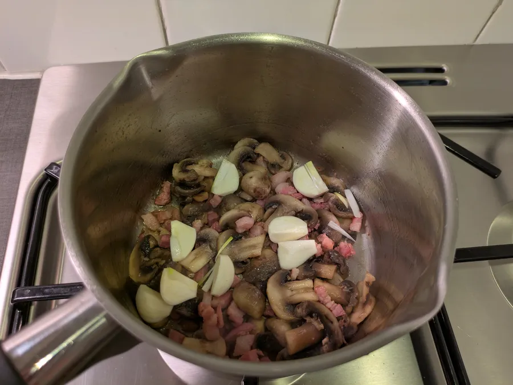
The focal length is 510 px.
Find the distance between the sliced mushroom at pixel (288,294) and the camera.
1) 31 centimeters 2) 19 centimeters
1
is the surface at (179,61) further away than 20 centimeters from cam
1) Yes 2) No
1
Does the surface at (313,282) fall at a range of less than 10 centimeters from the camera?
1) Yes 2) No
2
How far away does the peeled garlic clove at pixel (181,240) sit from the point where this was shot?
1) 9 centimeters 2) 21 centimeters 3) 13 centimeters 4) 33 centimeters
4
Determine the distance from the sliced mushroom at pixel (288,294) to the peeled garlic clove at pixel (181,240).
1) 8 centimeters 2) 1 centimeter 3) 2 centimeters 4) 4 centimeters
1
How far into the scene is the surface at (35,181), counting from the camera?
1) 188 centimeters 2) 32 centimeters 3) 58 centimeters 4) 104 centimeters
2
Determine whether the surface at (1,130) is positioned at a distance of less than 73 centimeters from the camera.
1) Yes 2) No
1
